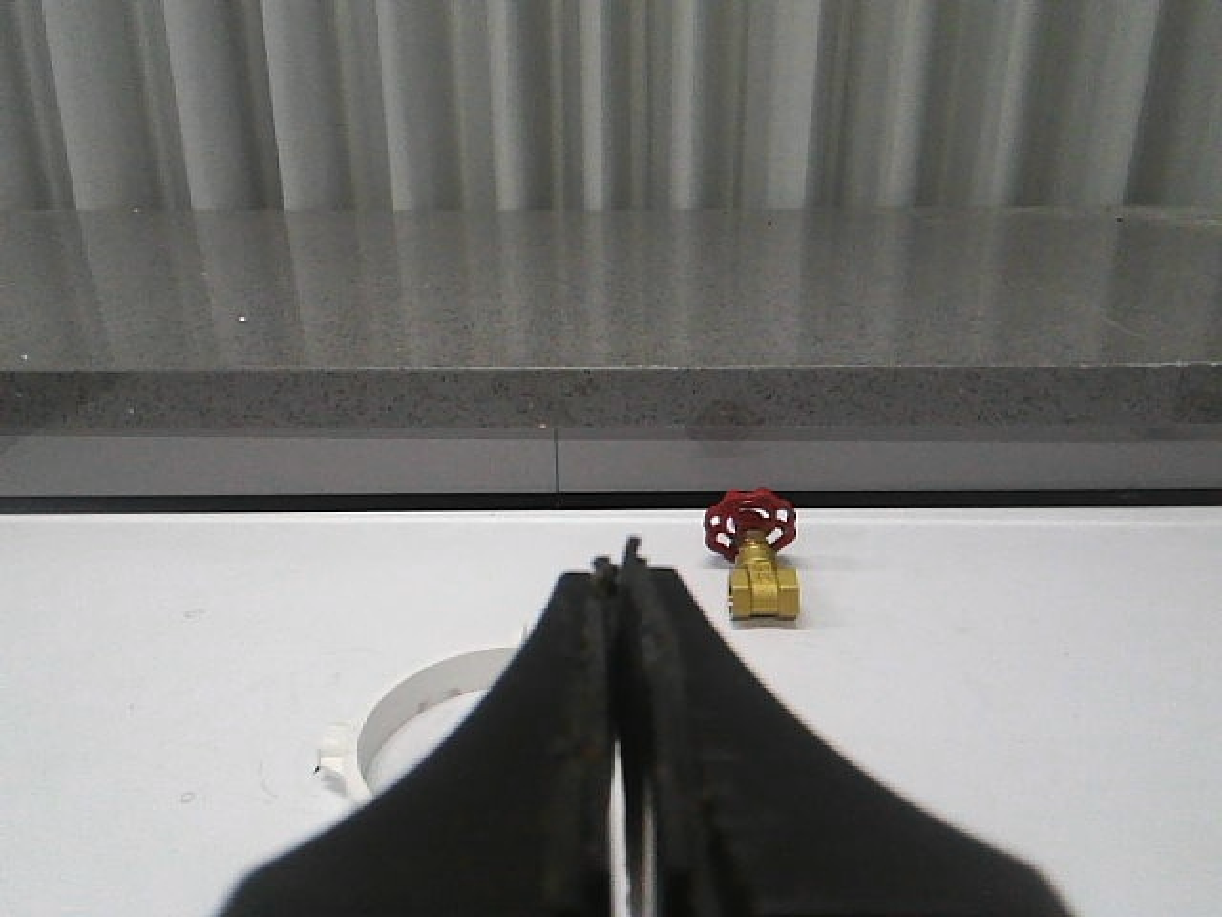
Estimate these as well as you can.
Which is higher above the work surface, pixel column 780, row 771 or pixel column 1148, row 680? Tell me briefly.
Pixel column 780, row 771 is higher.
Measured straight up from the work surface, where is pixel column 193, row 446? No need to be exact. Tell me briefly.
Its height is 4 cm.
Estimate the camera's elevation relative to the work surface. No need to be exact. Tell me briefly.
The camera is at 27 cm.
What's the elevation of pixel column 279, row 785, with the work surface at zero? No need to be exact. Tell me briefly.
Its height is 0 cm.
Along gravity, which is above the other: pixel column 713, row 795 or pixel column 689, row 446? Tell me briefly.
It's pixel column 713, row 795.
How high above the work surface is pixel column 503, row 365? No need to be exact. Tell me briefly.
It's 10 cm up.
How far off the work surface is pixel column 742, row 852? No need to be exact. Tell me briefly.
It's 22 cm up.
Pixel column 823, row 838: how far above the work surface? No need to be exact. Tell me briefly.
Its height is 22 cm.
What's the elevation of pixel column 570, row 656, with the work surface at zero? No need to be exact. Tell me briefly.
Its height is 22 cm.
